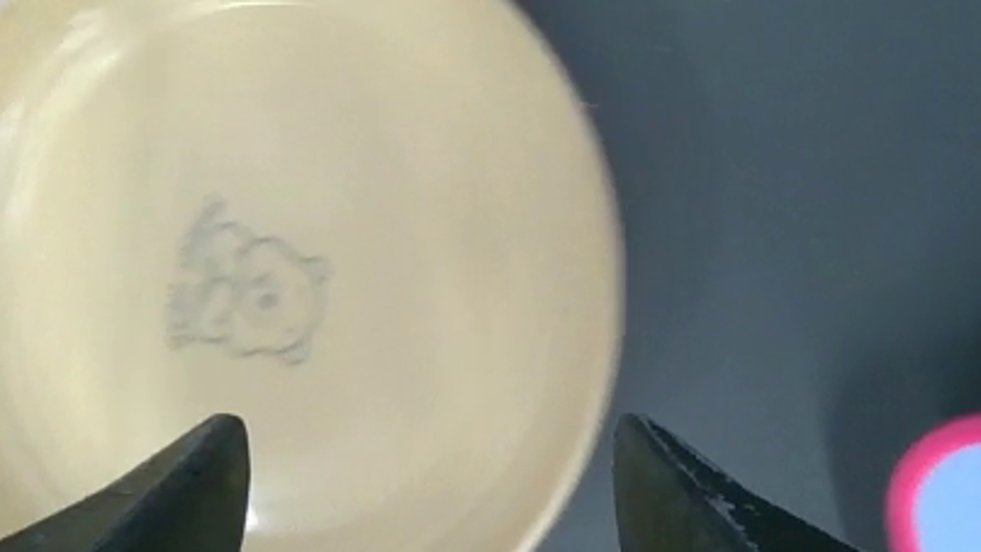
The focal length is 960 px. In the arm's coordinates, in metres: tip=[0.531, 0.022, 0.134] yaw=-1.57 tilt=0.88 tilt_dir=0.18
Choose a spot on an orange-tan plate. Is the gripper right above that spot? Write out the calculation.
Orange-tan plate: at (249, 161)
Where the gripper would land: (512, 380)
Gap right in the picture ≈ -0.074 m
Gap up in the picture ≈ 0.058 m
Picture right, in the arm's axes = (cos(yaw), sin(yaw)) = (cos(-1.57), sin(-1.57)) = (0.001, -1.000)
Picture up, in the arm's axes = (-sin(yaw), cos(yaw)) = (1.000, 0.001)
Move = gap right × picture right + gap up × picture up = -0.074 × (0.001, -1.000) + 0.058 × (1.000, 0.001) = (0.058, 0.074) m
New position = tip + move = (0.531, 0.022) + (0.058, 0.074) = (0.589, 0.096) m
Distance to move = √(0.058² + 0.074²) = 0.094 m
Lined up (within 0.02 m)? 0.094 ≥ 0.02, so no
